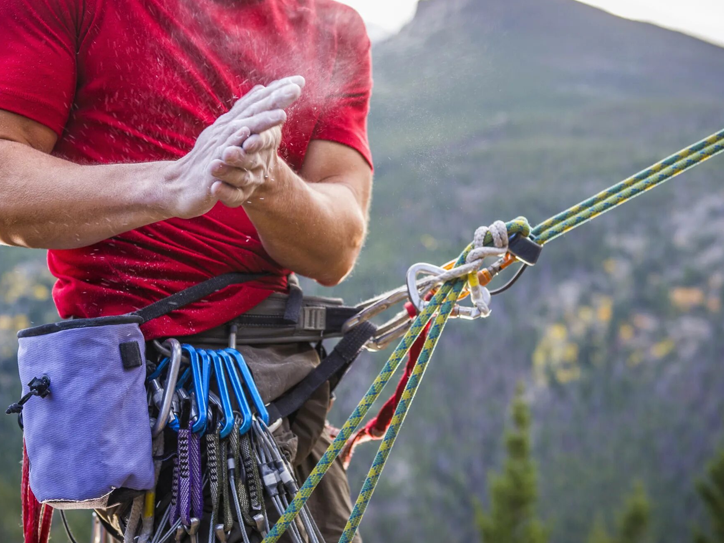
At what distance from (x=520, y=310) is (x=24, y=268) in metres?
25.7

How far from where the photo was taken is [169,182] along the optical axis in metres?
1.57

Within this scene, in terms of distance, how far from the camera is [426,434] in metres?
36.9

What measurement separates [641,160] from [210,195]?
45.5 metres

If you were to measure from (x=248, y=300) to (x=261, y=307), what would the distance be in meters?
0.08

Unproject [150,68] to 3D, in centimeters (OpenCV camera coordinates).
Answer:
(-46, -44, 186)

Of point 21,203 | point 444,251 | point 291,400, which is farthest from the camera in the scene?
point 444,251

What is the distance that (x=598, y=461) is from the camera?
116 feet

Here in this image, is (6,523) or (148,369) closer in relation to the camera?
(148,369)

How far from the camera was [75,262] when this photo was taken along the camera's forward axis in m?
1.90

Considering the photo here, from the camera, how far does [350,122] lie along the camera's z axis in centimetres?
228

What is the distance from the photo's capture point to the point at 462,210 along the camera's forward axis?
42.4 meters

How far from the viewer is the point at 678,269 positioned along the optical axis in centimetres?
3982

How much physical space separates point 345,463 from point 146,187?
1.04m

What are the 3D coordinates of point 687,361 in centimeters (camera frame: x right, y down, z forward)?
(1383, 384, 3676)

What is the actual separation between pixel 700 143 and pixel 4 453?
4177 cm

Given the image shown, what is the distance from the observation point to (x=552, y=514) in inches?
1341

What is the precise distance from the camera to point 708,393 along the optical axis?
35610 millimetres

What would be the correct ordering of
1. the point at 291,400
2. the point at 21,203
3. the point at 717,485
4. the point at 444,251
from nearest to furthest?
the point at 21,203 < the point at 291,400 < the point at 717,485 < the point at 444,251

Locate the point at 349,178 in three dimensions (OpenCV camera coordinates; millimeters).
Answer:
(-33, -238, 2227)

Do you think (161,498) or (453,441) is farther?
(453,441)

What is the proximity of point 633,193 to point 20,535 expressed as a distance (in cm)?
3517

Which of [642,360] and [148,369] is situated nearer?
[148,369]
